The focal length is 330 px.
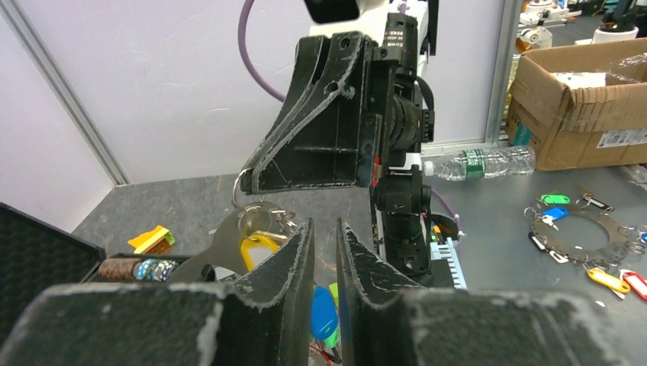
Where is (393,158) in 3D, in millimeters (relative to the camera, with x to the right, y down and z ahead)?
(96, -37, 490)

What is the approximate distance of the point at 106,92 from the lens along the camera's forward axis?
79.6 centimetres

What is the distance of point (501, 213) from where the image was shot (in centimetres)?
61.1

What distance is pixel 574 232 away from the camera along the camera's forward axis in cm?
55.1

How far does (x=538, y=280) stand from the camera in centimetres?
49.3

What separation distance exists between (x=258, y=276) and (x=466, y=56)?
76.2 centimetres

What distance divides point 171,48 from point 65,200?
44.2 cm

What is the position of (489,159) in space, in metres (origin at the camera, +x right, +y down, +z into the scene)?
(0.327, -0.050, 0.668)

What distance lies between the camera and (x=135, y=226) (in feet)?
2.444

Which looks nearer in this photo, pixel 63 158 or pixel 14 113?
pixel 14 113

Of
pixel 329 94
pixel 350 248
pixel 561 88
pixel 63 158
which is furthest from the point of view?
pixel 63 158

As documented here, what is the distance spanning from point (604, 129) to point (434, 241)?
1.233ft

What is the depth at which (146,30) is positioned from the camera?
0.710 m

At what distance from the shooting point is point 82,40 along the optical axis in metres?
0.726

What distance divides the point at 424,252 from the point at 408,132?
1.012 ft

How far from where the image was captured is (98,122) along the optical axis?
2.776 feet

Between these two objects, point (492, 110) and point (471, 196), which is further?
point (492, 110)

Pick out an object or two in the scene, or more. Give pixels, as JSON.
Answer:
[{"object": "thin silver wire keyring", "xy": [237, 191]}, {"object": "silver keys", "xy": [284, 216]}]
